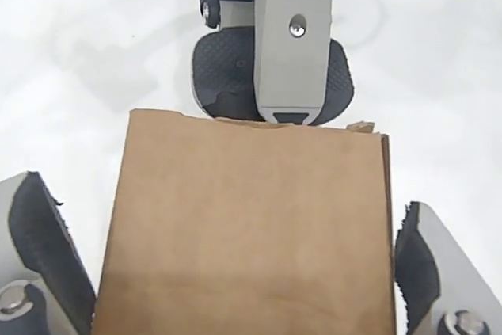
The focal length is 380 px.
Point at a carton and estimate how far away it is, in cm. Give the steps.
Location: (249, 253)
Edge pixels: (106, 248), (392, 271)
Apparent size = sqrt((392 - 106)^2 + (271 - 248)^2) = 287 px
Real size: about 8.0 cm
Distance = focal length * real size / apparent size = 380 * 8.0 / 287 = 10.6 cm
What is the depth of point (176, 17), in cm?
26.4
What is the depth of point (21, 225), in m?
0.09
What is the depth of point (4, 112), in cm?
22.2
